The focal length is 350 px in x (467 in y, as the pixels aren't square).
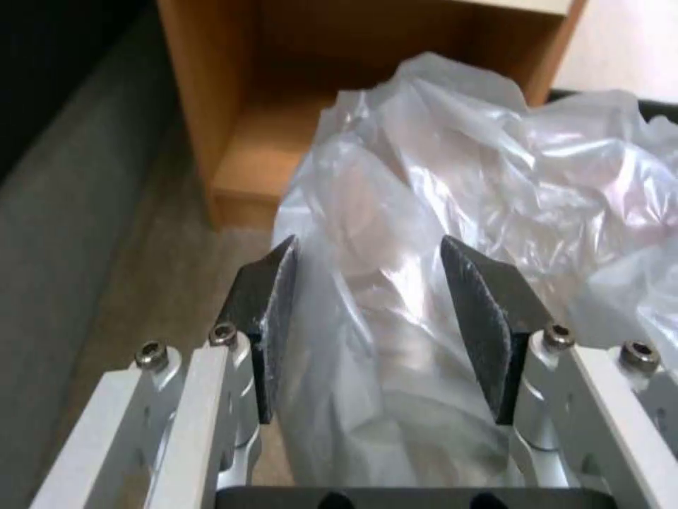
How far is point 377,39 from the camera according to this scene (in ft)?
2.013

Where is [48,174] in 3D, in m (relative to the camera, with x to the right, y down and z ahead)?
(-0.287, -0.058, 0.335)

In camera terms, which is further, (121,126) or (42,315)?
(121,126)

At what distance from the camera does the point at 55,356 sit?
0.357m

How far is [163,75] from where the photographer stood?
21.39 inches

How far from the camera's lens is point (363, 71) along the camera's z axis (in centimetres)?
60.7

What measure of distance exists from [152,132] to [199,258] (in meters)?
0.181

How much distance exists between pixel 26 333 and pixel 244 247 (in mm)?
238

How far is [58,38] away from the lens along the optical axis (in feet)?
1.021

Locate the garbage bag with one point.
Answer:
[438, 232]

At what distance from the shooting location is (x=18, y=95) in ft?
0.899

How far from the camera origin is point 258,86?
56.9 cm

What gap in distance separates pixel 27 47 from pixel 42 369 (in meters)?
0.226

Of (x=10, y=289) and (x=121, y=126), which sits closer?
(x=10, y=289)

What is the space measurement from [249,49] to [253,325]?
1.788ft

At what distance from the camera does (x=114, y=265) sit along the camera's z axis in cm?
45.4

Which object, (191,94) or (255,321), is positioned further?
(191,94)

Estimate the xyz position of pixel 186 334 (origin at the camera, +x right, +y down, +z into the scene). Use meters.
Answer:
(-0.186, 0.074, 0.417)
